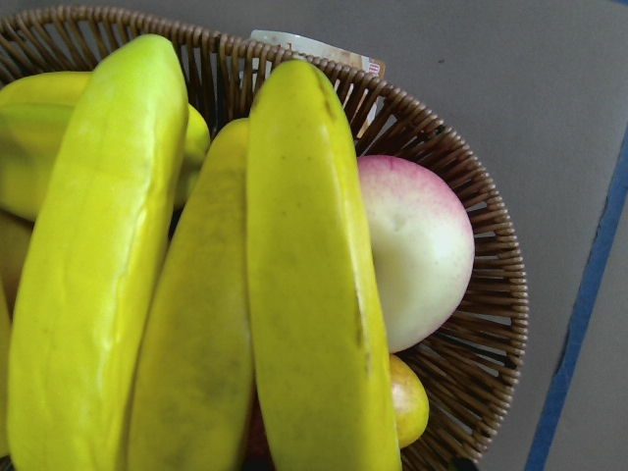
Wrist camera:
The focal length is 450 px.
Estimate how far point 612,75 lies from point 97,36 in the physical scene.
=> 26 centimetres
Could you estimate how far point 455,96 is from the camera?
=> 24 centimetres
Could you estimate how far point 97,36 is from the camera?
=> 21 centimetres
Which of point 612,75 and point 60,274 is the camera farther from?
=> point 612,75
How far into the scene is point 610,124, counting from the camera?
=> 24 centimetres
